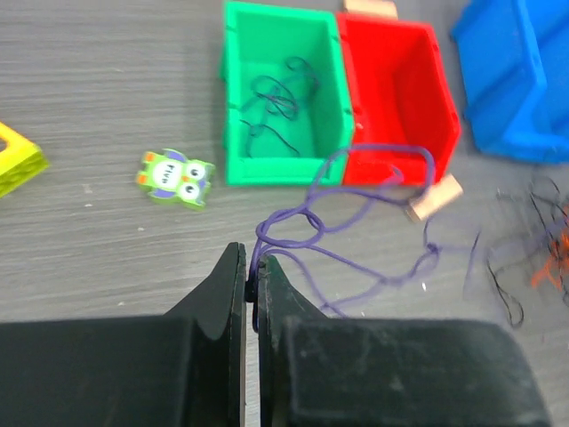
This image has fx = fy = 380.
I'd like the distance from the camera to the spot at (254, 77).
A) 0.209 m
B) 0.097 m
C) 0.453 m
C
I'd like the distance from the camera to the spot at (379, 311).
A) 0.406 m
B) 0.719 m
A
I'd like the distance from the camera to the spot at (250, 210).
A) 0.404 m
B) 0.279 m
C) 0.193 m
A
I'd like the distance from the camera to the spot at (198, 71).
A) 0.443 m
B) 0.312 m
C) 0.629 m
A
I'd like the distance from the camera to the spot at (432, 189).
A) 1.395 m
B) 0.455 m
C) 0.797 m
B
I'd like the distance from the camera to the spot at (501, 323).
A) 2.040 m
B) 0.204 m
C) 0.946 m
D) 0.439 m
D
